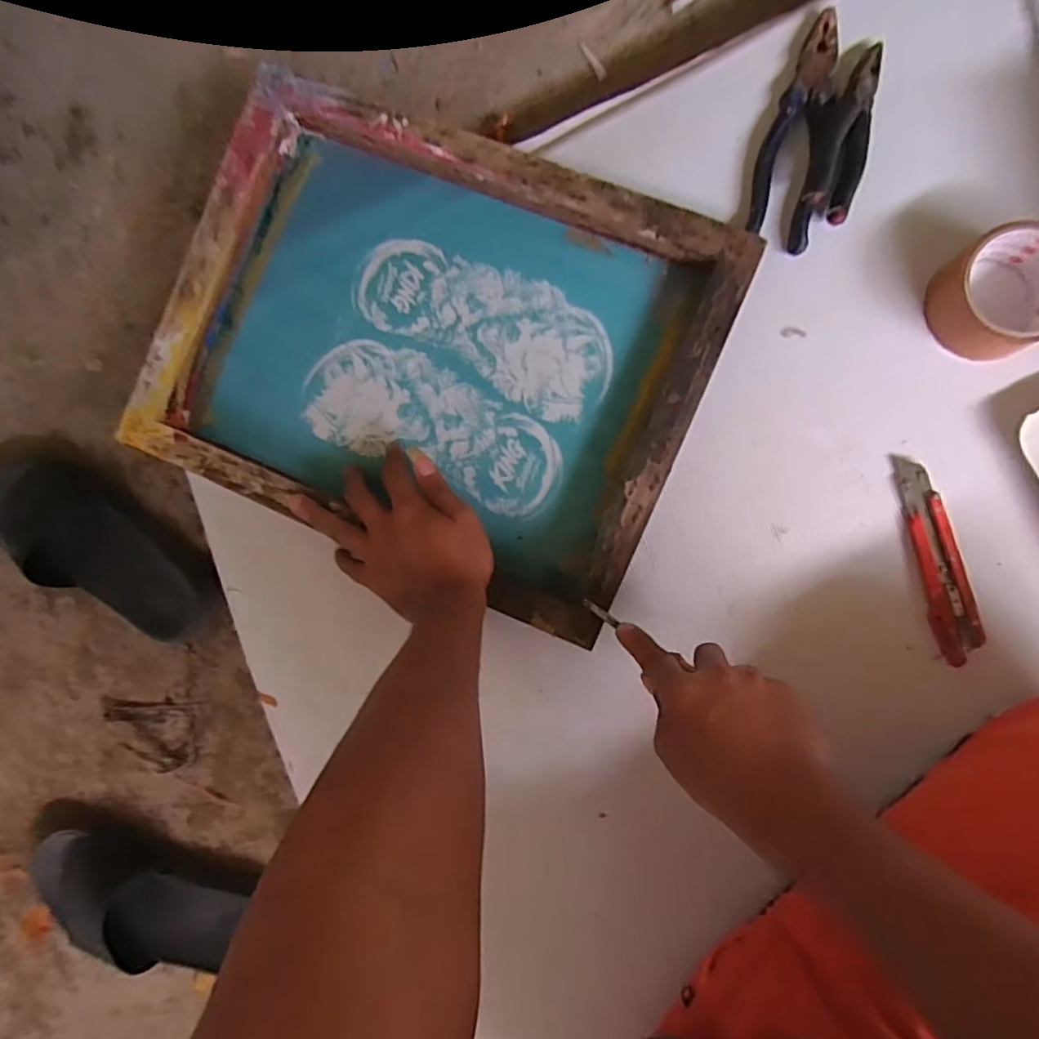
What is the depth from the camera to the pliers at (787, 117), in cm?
49.9
